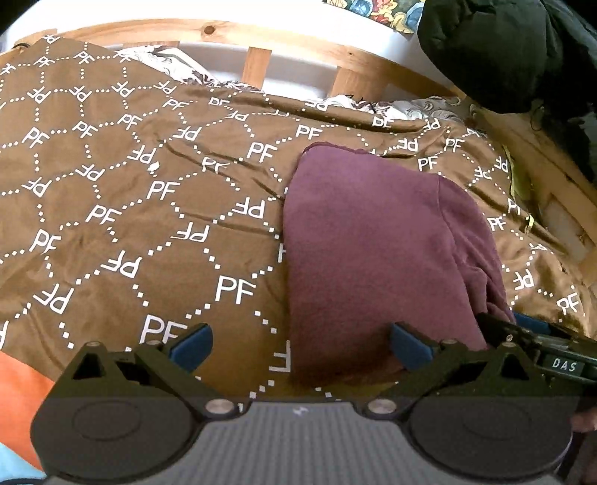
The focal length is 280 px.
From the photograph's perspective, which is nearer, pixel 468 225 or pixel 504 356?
pixel 504 356

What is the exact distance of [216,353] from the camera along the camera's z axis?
0.18 metres

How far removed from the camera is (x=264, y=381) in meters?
0.18

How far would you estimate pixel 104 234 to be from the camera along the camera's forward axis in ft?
0.68

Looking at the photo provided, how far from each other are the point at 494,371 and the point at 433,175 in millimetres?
292

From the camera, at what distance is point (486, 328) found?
177mm

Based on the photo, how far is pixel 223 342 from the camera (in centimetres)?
19.1

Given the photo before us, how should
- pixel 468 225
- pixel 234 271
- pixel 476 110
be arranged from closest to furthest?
pixel 234 271, pixel 468 225, pixel 476 110

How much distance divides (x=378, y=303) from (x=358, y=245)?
5.6 centimetres

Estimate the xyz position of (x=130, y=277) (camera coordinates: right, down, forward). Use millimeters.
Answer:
(-139, 15, 194)

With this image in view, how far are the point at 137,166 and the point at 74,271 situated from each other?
0.520ft

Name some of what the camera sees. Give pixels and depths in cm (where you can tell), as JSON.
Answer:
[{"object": "dark bulky jacket", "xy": [503, 49]}, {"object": "wooden bed rail", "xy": [261, 40], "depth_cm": 40.1}, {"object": "brown bedspread", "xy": [111, 194], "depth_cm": 23.9}, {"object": "purple garment", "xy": [369, 243], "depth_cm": 22.0}]

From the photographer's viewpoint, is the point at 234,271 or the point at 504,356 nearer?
the point at 504,356

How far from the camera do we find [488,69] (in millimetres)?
268

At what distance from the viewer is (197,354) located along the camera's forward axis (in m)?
0.12

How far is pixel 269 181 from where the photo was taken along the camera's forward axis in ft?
1.02

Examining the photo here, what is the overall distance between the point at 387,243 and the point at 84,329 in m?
0.25

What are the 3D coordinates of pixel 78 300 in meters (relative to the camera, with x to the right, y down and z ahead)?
(-0.171, 0.032, 0.160)
